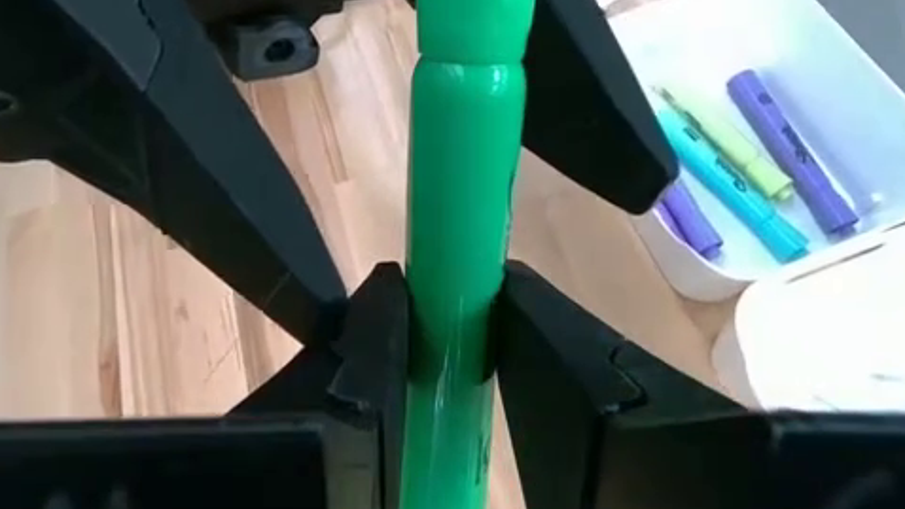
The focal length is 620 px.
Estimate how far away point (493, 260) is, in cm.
8.9
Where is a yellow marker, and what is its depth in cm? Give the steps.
Pixel: (773, 182)
Endpoints: (674, 90), (788, 197)
Apparent span = sqrt((788 - 674)^2 + (197 - 90)^2) = 156 px
Real span ≈ 9.9 cm
Distance = focal length * real span / apparent span = 620 * 9.9 / 156 = 39.3 cm
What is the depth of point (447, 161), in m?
0.084
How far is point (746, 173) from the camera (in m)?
0.380
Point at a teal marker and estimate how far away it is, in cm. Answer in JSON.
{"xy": [786, 241], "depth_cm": 35.5}
